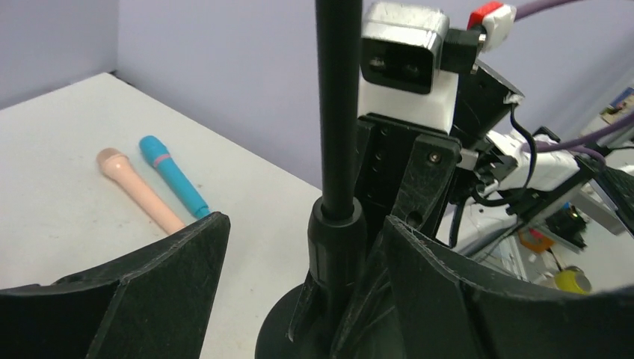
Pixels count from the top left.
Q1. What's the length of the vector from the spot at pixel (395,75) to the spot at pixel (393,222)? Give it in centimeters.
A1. Approximately 8.7 cm.

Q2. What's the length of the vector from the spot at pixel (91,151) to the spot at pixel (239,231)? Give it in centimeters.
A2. Approximately 32.7 cm.

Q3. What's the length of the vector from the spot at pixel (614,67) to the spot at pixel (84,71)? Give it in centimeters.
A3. Approximately 110.3 cm.

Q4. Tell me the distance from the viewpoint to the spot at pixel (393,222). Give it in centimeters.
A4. Approximately 13.1 cm.

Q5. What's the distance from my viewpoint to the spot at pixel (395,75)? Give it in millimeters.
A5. Approximately 174 mm.

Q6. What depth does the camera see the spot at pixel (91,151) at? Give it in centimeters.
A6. Approximately 62.4 cm.

